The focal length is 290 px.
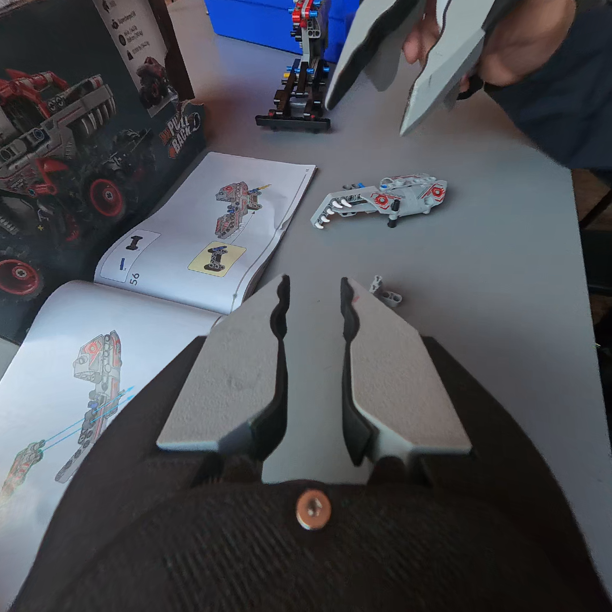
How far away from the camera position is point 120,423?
2.74 inches

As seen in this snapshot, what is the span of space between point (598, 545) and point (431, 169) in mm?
300

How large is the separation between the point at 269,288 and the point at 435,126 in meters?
0.339

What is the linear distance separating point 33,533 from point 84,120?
0.251m

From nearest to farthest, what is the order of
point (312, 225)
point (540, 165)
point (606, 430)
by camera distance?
point (606, 430) → point (312, 225) → point (540, 165)

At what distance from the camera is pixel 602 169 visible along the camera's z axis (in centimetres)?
26.2

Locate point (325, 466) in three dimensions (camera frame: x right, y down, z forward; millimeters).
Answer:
(12, 89, 162)

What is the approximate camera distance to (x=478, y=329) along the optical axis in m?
0.198

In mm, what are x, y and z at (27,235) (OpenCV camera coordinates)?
(-176, -45, 193)

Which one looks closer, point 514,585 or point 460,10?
point 514,585

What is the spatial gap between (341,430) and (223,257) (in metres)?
0.153

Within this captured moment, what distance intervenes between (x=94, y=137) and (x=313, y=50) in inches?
11.94

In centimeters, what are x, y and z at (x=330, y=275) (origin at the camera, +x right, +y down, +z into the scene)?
(2.0, -2.4, 23.2)

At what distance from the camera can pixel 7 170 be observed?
6.94 inches

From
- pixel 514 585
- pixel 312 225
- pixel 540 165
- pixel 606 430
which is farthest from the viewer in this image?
pixel 540 165

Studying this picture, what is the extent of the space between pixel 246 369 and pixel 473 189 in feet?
0.952

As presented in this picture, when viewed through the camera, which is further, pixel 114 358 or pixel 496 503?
pixel 114 358

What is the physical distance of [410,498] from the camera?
1.98 inches

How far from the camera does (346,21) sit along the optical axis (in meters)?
0.384

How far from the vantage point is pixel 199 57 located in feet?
1.574

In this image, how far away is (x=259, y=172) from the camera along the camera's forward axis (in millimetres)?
308

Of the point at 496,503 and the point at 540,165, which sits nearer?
the point at 496,503

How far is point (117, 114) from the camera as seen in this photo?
23.2 cm
